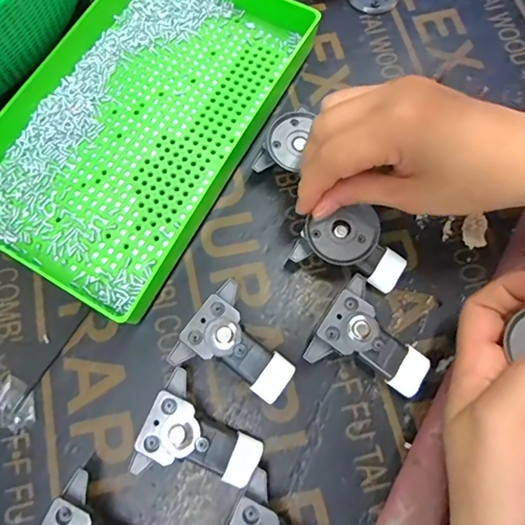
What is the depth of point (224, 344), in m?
0.265
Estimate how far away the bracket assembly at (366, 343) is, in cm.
27.8
